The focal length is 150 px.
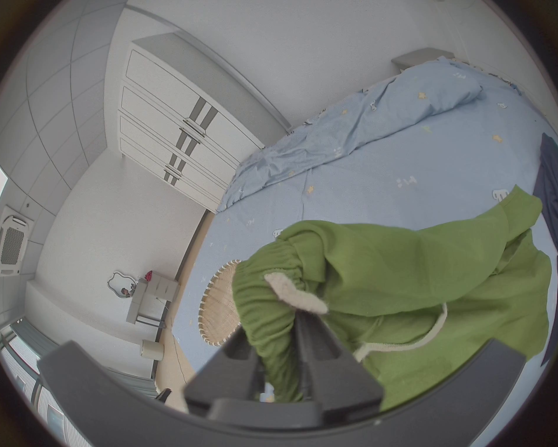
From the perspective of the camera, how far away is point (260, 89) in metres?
1.145

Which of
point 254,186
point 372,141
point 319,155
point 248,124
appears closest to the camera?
point 372,141

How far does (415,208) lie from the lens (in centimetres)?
25.7

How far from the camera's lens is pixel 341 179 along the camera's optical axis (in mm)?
449

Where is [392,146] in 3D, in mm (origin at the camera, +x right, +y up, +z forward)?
(349, 235, 370)

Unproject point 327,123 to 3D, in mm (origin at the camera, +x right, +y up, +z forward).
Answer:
(218, 450, 591)

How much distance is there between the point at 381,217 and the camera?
12.02 inches

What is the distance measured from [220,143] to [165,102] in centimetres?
62.7

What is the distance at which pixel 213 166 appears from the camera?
1.463m

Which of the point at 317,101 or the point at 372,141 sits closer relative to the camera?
the point at 372,141

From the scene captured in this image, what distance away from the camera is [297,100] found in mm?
1186

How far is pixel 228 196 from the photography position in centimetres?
100.1

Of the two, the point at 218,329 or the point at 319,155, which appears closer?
the point at 218,329

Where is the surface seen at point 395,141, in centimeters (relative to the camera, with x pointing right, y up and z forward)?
(36.8, 25.9, 37.0)

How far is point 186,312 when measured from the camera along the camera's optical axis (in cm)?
64.9

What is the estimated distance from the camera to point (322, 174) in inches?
20.75

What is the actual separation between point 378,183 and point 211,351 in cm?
74.1

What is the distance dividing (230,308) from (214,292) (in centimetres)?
9.7

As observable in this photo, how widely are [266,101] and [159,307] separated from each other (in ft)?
11.677

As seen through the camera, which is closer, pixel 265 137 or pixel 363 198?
pixel 363 198

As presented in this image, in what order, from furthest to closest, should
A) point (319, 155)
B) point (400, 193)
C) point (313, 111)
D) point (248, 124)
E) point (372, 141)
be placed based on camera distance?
point (313, 111), point (248, 124), point (319, 155), point (372, 141), point (400, 193)

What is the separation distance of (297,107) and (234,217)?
1.235 metres

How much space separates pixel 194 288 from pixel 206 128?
1.219 meters
